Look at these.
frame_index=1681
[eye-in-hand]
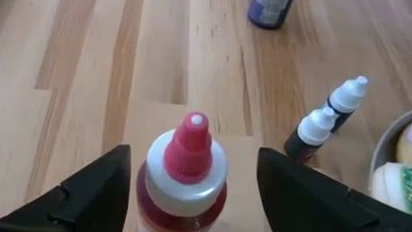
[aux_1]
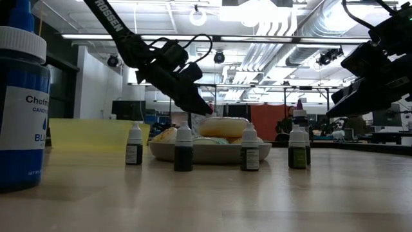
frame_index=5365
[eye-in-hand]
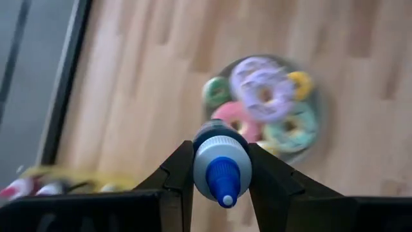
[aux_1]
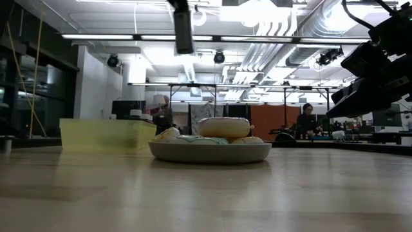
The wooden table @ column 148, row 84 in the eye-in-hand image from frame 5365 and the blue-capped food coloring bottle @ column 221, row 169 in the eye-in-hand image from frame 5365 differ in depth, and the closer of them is the blue-capped food coloring bottle.
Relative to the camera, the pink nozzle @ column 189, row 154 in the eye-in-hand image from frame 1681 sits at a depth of 10 cm.
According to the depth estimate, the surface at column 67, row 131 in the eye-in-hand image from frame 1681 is 21 cm from the camera.
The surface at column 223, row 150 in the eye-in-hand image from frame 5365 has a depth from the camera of 9 cm.
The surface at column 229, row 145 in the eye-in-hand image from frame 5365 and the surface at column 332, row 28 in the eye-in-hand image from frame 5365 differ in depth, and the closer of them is the surface at column 229, row 145 in the eye-in-hand image from frame 5365.
